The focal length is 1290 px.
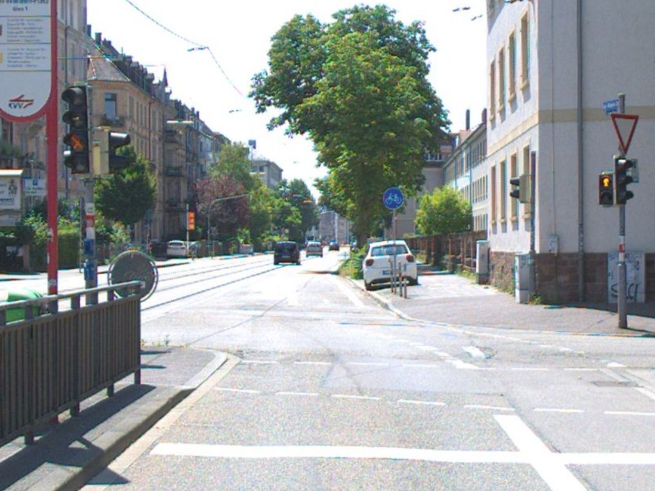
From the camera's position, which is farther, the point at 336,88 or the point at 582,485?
the point at 336,88

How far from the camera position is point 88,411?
10778 millimetres

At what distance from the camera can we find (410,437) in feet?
34.5

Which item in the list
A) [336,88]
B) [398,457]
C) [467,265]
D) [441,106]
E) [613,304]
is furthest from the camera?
[441,106]

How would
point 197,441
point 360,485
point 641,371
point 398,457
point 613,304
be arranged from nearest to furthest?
point 360,485, point 398,457, point 197,441, point 641,371, point 613,304

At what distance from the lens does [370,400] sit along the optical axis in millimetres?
13012

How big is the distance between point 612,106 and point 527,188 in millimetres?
7295

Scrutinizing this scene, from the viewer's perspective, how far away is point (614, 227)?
28.2 metres

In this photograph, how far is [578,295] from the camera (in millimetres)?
28450

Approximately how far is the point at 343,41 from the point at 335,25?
1151cm

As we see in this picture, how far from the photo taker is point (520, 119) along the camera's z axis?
31946 millimetres

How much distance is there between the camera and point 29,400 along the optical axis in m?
8.90

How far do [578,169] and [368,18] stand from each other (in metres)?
41.4

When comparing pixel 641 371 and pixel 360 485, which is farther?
pixel 641 371

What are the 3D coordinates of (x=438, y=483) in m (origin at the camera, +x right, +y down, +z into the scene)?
(0.73, 1.49, 8.45)

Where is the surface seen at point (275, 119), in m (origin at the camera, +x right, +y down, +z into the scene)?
(-2.83, -6.62, 71.19)

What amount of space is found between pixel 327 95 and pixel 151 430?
48051 millimetres

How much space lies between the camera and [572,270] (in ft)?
93.5

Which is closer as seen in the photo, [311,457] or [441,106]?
[311,457]

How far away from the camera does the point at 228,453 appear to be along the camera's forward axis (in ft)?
31.5

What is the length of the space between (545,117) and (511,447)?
1936cm

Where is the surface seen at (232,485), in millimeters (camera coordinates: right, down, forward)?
(-613, 1472, 8333)

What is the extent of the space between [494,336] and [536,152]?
7.96 metres
